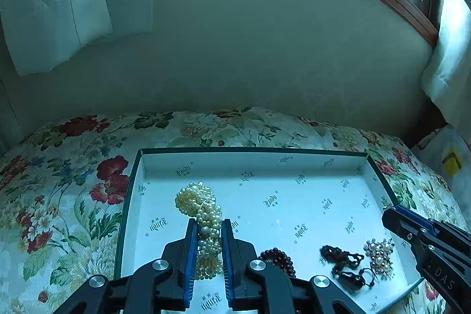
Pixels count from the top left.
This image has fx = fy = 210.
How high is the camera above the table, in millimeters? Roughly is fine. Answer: 184
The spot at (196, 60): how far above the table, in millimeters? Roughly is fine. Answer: 72
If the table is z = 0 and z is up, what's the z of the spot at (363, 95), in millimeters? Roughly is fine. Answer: 46
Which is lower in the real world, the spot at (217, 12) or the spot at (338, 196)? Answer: spot at (338, 196)
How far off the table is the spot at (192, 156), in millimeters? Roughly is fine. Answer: 25
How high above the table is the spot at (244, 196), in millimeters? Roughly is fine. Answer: 0
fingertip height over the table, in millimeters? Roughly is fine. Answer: 64
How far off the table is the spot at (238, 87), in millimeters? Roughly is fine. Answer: 15
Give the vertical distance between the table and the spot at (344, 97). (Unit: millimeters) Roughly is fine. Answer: 25
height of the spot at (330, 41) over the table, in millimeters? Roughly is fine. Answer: 156
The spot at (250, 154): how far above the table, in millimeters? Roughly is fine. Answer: 27
